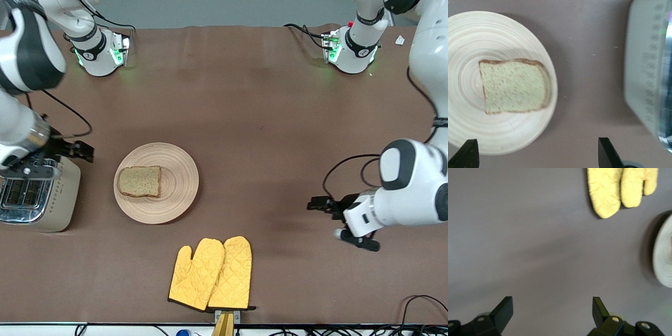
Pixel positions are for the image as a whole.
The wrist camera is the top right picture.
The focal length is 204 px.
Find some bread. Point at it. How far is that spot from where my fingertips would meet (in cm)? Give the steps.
Where the fingertips would meet: pixel (538, 142), depth ≈ 16.4 cm
Bread: pixel (516, 86), depth ≈ 41.6 cm
Ahead = object depth - fingertip depth = 41.6 - 16.4 = 25.2 cm
Right of the fingertips ≈ -6.1 cm
Down from the fingertips ≈ -2.1 cm
Total distance = √(ahead² + right² + down²) = √(25.2² + (-6.1)² + (-2.1)²) = 26.0 cm
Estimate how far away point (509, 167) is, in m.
0.490
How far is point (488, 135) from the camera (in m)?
0.453
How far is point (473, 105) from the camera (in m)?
0.460
